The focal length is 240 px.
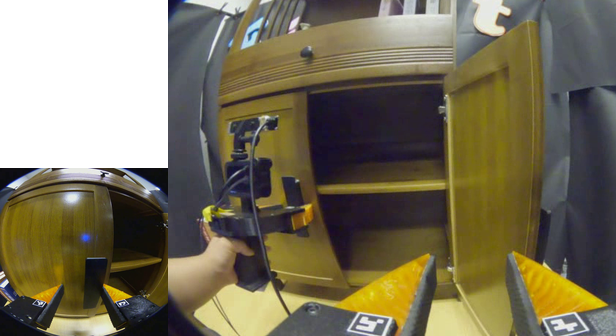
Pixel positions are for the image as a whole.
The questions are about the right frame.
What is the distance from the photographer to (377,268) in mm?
635

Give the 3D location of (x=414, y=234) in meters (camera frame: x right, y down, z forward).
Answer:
(0.070, 0.263, 0.796)

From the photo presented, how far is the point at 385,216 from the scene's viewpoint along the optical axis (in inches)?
34.34

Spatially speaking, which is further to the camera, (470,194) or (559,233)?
(559,233)

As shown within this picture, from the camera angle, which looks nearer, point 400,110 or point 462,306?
point 462,306

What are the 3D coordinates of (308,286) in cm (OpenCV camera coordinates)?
(-30.1, 40.9, 63.2)

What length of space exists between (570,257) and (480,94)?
110.2cm

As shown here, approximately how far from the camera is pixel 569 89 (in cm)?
70.2

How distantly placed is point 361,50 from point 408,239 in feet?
2.135

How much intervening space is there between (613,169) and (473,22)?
3.165 ft

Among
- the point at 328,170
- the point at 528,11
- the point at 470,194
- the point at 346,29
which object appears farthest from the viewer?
the point at 528,11

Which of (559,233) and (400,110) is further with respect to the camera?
(559,233)

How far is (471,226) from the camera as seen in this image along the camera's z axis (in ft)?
1.019

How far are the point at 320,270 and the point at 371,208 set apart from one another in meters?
0.392

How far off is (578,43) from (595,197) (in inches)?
28.29

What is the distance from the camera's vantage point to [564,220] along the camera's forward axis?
88.9cm

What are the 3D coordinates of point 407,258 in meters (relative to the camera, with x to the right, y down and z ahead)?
(0.031, 0.307, 0.663)

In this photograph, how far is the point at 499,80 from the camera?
177mm

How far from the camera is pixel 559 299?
68mm

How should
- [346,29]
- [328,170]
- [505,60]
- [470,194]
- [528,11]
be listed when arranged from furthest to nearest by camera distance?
[528,11]
[328,170]
[346,29]
[470,194]
[505,60]

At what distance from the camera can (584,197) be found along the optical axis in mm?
703

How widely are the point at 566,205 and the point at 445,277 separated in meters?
0.794

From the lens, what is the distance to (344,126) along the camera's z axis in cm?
75.0
